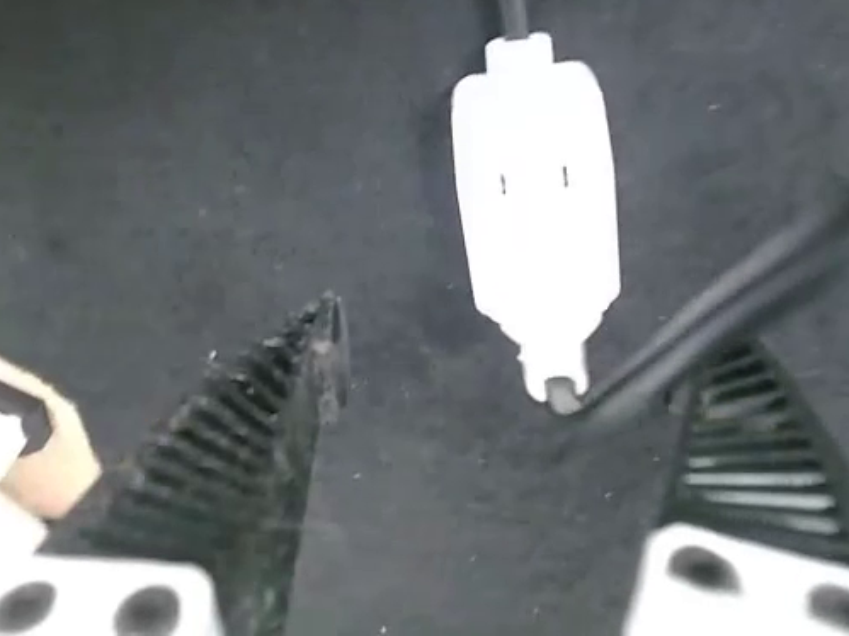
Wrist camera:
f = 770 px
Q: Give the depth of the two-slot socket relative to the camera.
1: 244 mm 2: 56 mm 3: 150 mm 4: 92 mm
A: 3
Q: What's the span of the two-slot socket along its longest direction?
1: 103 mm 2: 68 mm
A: 2
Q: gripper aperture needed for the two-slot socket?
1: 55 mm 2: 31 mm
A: 2
